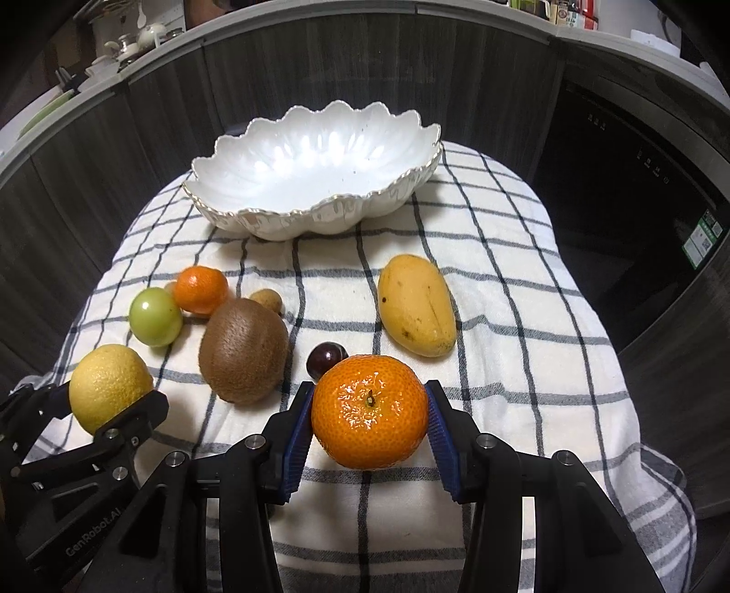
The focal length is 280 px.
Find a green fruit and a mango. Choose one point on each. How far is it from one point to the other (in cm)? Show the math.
Green fruit: pixel (155, 318), depth ≈ 16.7 cm
Mango: pixel (414, 303), depth ≈ 17.6 cm
Offset in the image plane ≈ 18.9 cm
Depth offset = 17.6 − 16.7 = 0.9 cm
Total distance = √(offset in the image plane² + depth offset²) = √(18.9² + 0.9²) = 18.9 cm
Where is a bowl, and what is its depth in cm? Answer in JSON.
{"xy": [333, 167], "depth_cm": 33.0}
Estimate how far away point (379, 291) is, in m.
0.19
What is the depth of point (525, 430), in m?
0.15
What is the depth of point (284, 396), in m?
0.17
